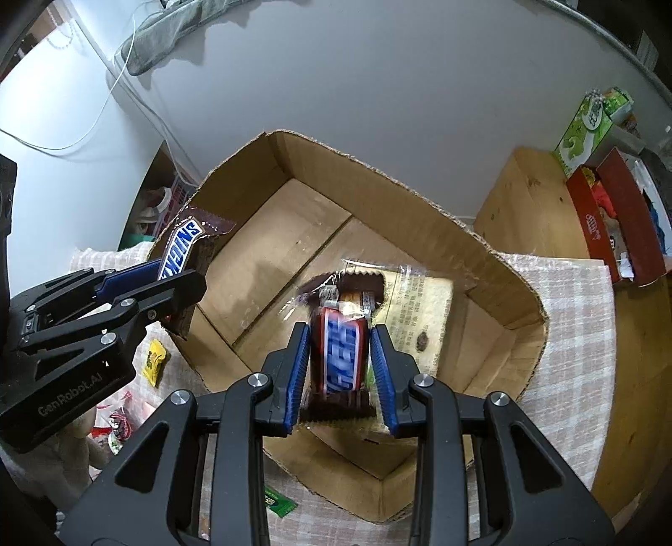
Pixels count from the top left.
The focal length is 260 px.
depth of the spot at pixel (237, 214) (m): 0.224
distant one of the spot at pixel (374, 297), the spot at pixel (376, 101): spot at pixel (376, 101)
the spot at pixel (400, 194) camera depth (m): 0.161
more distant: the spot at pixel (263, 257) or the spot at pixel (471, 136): spot at pixel (471, 136)
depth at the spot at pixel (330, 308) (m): 0.112
